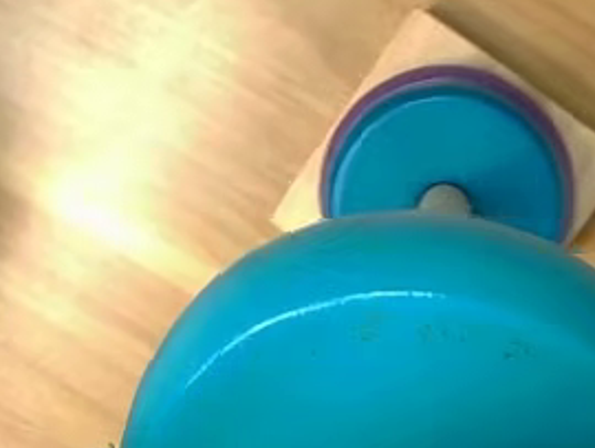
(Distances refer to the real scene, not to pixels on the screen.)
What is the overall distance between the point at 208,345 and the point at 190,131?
22.7cm

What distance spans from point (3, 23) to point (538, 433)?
0.903 ft

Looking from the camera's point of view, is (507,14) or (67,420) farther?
(67,420)

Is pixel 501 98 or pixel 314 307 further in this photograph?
pixel 501 98

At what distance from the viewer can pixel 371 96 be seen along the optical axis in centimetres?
24.2

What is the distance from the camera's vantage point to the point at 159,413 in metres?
0.08

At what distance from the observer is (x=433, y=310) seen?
0.07m

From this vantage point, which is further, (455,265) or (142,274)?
(142,274)

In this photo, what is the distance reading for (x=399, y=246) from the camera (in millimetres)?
80

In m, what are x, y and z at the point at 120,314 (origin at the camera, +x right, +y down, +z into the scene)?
(-0.063, 0.032, 0.321)

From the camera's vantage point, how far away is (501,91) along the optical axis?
236 mm

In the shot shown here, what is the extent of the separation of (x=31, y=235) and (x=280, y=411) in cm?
25.9

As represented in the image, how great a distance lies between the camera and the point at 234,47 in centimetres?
29.3

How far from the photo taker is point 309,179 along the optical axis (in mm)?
278

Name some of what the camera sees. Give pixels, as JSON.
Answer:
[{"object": "blue ring", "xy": [426, 371]}]

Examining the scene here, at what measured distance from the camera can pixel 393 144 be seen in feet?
0.76

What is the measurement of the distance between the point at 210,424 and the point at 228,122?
22.4cm

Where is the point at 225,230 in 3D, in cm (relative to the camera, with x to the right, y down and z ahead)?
(-2.4, 0.2, 30.7)
